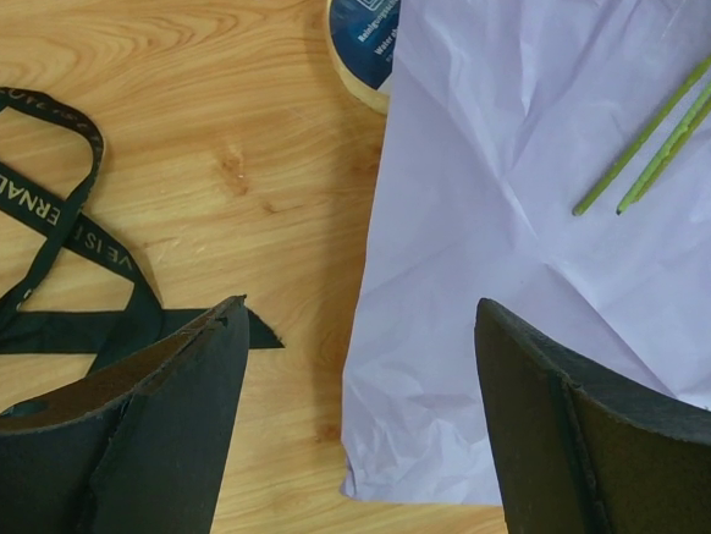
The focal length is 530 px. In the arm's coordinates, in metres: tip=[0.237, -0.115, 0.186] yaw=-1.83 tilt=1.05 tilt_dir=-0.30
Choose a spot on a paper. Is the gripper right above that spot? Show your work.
Paper: pixel (706, 290)
Where the gripper would land: (335, 319)
Error right in the image ≈ 0.250 m
Error up in the image ≈ 0.023 m
Image right, in the arm's axes = (cos(yaw), sin(yaw)) = (cos(-1.83), sin(-1.83)) = (-0.256, -0.967)
Image up, in the arm's axes = (-sin(yaw), cos(yaw)) = (0.967, -0.256)
Move = error right × image right + error up × image up = 0.250 × (-0.256, -0.967) + 0.023 × (0.967, -0.256) = (-0.042, -0.248) m
Goal = tip + move = (0.237, -0.115) + (-0.042, -0.248) = (0.195, -0.363) m
Length of the move = √((-0.042)² + (-0.248)²) = 0.252 m
Lined up (within 0.02 m)? 0.252 ≥ 0.02, so no
